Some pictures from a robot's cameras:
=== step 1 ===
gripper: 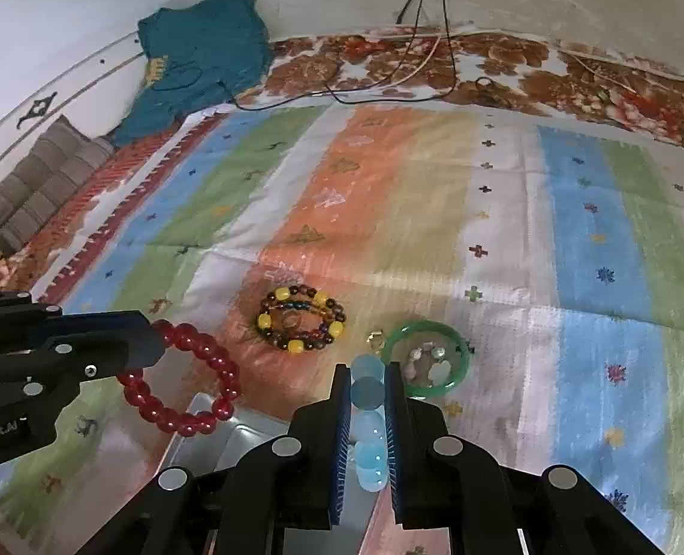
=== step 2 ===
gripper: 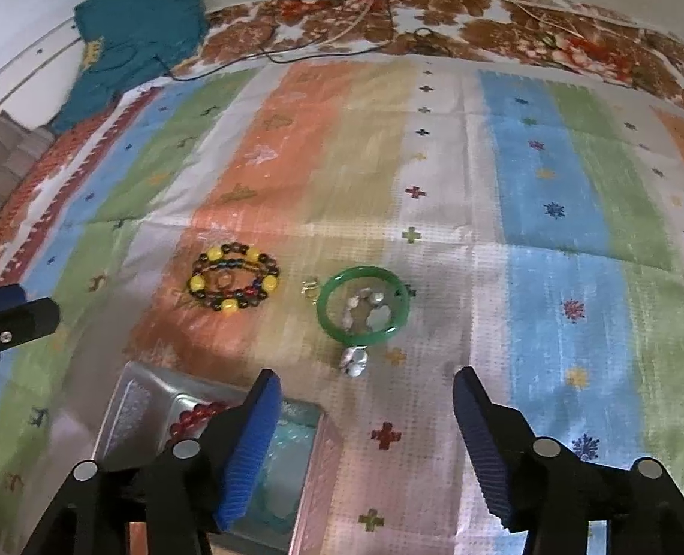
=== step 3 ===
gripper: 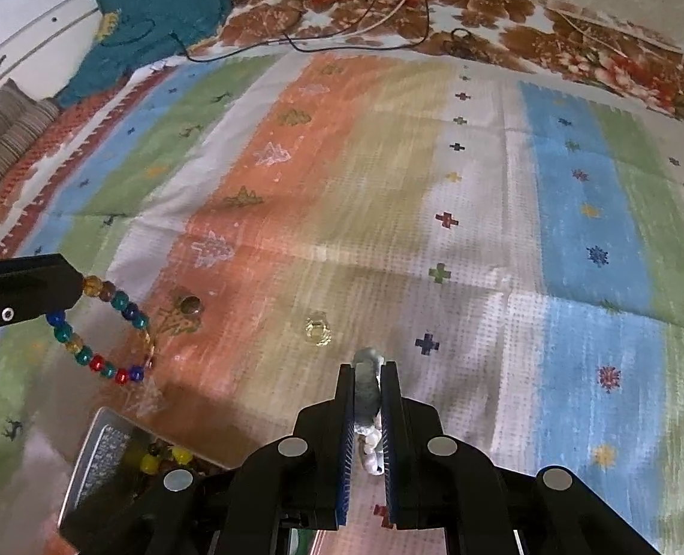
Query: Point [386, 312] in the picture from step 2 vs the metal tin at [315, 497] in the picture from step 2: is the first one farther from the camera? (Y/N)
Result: Y.
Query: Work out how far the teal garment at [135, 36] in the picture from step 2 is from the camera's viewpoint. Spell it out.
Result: Twenty-seven inches.
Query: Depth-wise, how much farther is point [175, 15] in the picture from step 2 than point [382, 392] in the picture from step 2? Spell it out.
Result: Nineteen inches.
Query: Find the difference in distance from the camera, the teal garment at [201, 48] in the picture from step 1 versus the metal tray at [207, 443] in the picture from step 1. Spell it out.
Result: Twenty-three inches.
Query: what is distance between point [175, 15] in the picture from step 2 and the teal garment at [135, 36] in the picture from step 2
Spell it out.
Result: Five inches.
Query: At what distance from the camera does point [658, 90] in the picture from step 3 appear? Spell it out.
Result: Seventeen inches.
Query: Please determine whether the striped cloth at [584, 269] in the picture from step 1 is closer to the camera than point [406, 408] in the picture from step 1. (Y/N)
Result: N.
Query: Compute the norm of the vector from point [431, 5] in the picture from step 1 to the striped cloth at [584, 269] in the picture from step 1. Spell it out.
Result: Thirty-two inches.
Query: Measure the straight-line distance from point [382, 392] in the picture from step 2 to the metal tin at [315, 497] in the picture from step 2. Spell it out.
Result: Four inches.
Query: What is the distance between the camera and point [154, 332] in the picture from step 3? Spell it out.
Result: Eleven inches.
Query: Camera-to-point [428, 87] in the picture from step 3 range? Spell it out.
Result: Seventeen inches.
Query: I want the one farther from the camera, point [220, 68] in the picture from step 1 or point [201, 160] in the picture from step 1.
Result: Point [220, 68] in the picture from step 1.
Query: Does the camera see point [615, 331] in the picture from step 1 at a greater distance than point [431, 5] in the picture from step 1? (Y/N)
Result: N.
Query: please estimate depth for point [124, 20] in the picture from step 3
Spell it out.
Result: Twenty-five inches.
